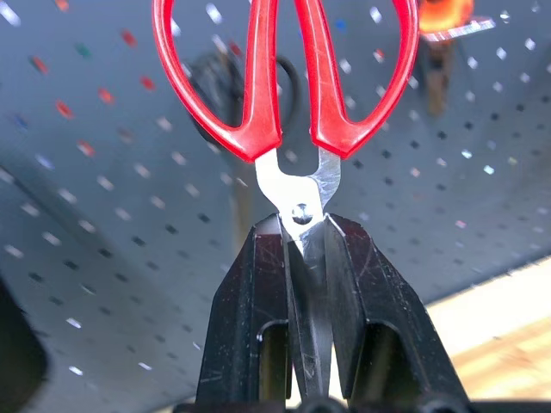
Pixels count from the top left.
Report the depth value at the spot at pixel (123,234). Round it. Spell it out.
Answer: Twenty-four centimetres.
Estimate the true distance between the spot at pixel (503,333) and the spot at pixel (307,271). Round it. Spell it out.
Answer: Thirty-one centimetres.
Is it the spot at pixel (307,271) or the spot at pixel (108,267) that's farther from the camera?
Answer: The spot at pixel (108,267).
